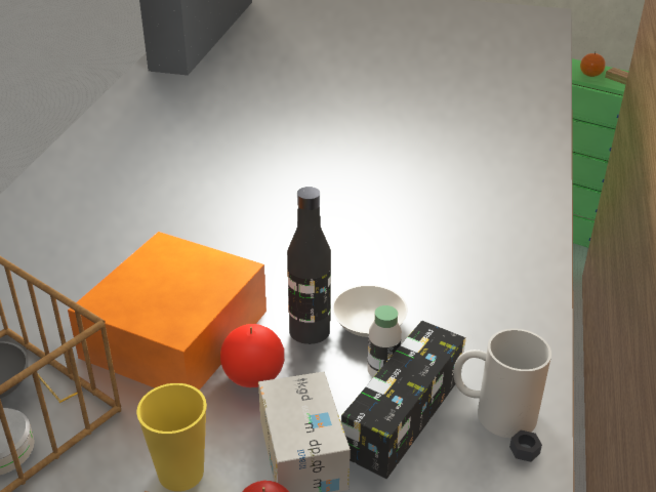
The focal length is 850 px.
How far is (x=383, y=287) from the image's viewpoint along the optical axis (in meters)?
1.248

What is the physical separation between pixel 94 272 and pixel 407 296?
486mm

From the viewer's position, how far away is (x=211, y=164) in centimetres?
159.4

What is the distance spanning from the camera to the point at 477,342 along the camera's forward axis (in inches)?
47.01

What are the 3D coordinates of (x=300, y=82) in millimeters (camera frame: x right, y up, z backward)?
(-61, 364, -1892)

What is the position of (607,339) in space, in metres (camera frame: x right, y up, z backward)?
(0.682, -0.229, -2.074)

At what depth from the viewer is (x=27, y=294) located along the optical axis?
1275mm

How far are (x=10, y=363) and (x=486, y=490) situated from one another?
0.641 m

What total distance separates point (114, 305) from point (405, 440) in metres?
0.417

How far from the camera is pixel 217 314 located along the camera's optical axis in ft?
3.628

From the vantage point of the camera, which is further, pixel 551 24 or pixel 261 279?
pixel 551 24

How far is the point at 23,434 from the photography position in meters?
1.006

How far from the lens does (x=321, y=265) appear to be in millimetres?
1116

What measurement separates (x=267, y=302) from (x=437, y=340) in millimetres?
291

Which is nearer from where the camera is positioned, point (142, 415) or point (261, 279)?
point (142, 415)

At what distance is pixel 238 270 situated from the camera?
118.3 cm

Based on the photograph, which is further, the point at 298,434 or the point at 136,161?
the point at 136,161
